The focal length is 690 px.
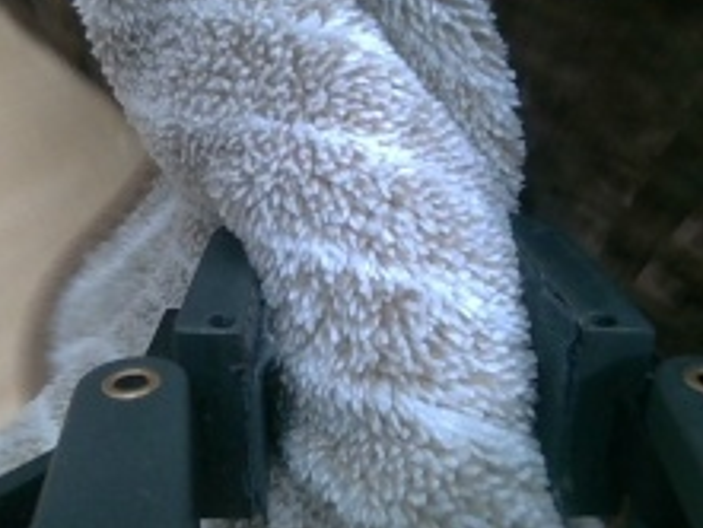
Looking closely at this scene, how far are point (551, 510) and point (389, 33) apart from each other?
2.47 inches

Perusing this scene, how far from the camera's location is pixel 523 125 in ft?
0.357

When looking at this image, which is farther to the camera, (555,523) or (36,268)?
(36,268)

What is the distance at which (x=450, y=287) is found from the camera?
0.276ft

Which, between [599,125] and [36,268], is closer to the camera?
[599,125]

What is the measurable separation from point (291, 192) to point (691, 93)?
6.2 cm

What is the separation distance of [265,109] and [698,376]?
0.193ft

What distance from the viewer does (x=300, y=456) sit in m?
0.085

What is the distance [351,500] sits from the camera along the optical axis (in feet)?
0.263

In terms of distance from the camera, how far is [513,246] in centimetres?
9.3

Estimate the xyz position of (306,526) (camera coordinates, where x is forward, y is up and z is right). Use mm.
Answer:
(83, -31, -5)

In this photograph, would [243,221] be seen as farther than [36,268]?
No

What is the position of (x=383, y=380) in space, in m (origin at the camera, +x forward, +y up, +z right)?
(0.081, -0.013, 0.004)

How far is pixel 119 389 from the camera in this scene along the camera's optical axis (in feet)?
0.235

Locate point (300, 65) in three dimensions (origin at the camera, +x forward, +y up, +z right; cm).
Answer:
(8.8, 2.6, -0.7)

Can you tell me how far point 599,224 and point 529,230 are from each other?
0.119ft

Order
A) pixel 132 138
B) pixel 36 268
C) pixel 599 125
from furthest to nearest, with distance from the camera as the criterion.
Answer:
pixel 132 138, pixel 36 268, pixel 599 125

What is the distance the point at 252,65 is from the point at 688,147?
0.068 m

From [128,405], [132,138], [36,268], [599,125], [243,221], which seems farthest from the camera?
[132,138]

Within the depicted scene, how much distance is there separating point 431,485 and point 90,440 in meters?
0.037

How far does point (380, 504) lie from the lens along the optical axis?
0.079 meters

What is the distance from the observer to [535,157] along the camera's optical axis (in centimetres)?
12.4

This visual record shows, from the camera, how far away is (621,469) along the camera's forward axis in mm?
80
